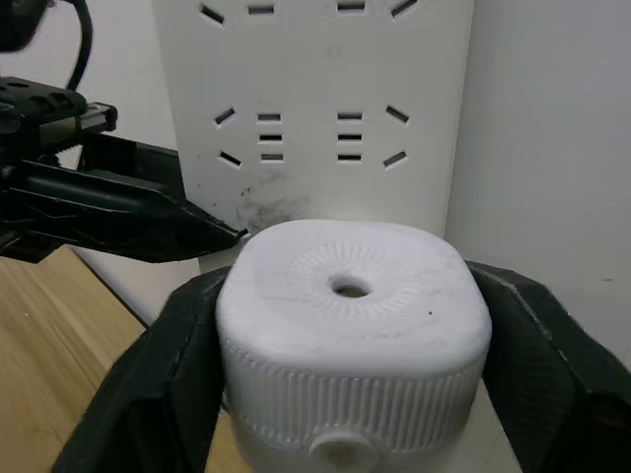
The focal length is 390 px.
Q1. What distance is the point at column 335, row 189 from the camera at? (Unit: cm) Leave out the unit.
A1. 11.4

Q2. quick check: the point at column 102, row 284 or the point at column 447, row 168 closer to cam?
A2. point at column 447, row 168

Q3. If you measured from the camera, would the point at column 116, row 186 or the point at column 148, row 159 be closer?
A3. point at column 116, row 186

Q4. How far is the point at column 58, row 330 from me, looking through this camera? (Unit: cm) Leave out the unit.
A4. 38.3

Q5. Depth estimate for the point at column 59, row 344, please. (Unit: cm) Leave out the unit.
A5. 37.0

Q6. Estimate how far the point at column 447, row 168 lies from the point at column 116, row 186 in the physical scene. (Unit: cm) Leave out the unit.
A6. 9.9

